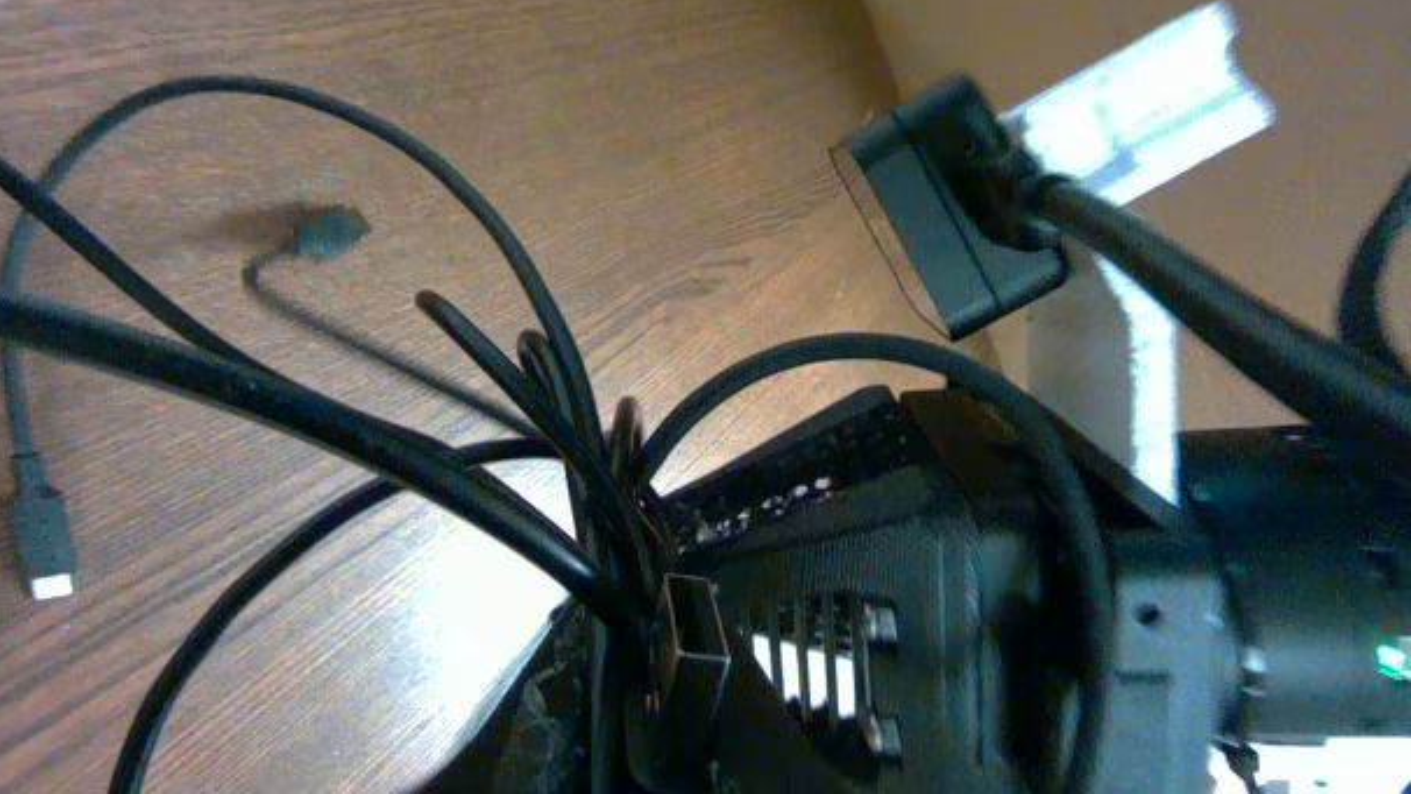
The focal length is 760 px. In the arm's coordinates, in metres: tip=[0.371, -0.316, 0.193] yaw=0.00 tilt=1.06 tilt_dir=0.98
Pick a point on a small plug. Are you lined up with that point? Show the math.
Small plug: pixel (43, 527)
Where the gripper would land if lowered straight down: (206, 641)
Gap right in the image ≈ -0.046 m
Gap up in the image ≈ 0.028 m
Image right, in the arm's axes = (cos(yaw), sin(yaw)) = (cos(0.00), sin(0.00)) = (1.000, 0.000)
Image up, in the arm's axes = (-sin(yaw), cos(yaw)) = (0.000, 1.000)
Move = gap right × image right + gap up × image up = -0.046 × (1.000, 0.000) + 0.028 × (0.000, 1.000) = (-0.046, 0.028) m
Target = tip + move = (0.371, -0.316) + (-0.046, 0.028) = (0.325, -0.288) m
Distance to move = √((-0.046)² + 0.028²) = 0.054 m
Lined up (within 0.02 m)? 0.054 ≥ 0.02, so no
